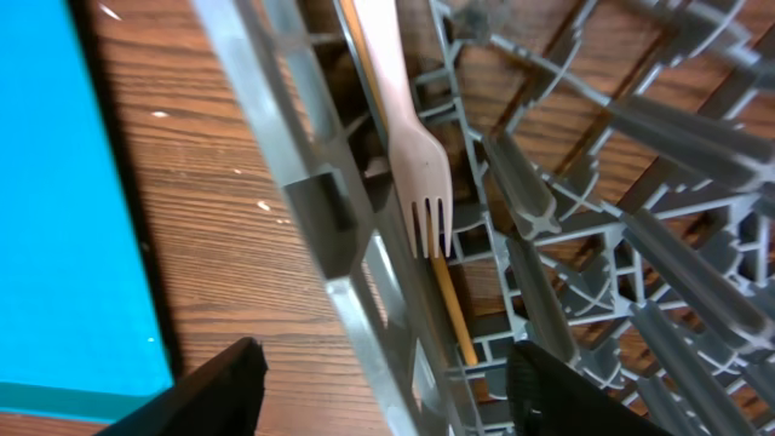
In end-effector coordinates, the vertical delta from the gripper's pointing axis to the white fork is 3.0 cm up.
The off-center distance of the white fork from the gripper centerline is 1.2 cm to the right.
Along the gripper's pointing direction, the white fork lies ahead of the fingertips by 8.3 cm.
